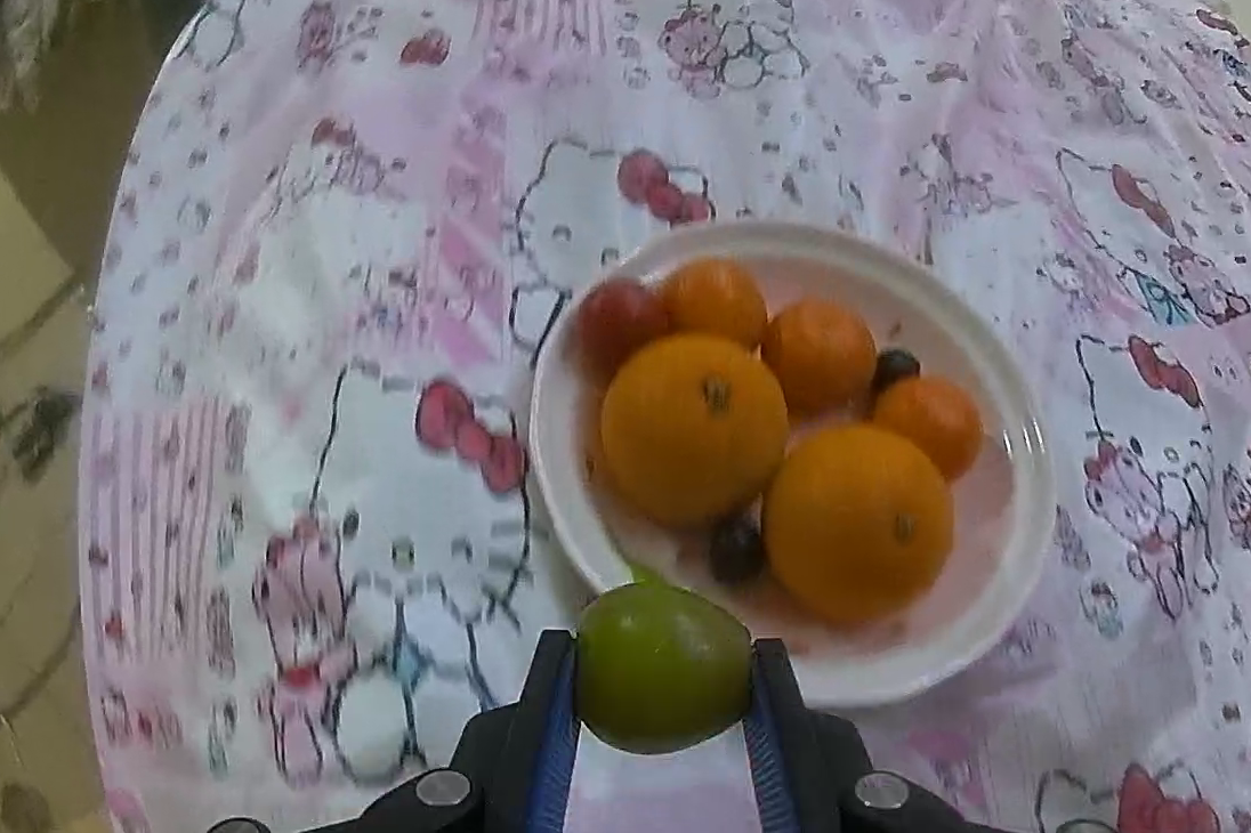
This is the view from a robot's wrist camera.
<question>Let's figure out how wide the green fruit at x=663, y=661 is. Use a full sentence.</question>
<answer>The physical width of the green fruit at x=663, y=661 comes out to 1 inch.</answer>
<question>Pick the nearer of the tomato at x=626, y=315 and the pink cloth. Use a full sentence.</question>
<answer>In the depth comparison of the tomato at x=626, y=315 and the pink cloth, the closer one is the tomato.</answer>
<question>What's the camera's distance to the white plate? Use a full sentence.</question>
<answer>The white plate sits 10 inches from the camera.</answer>
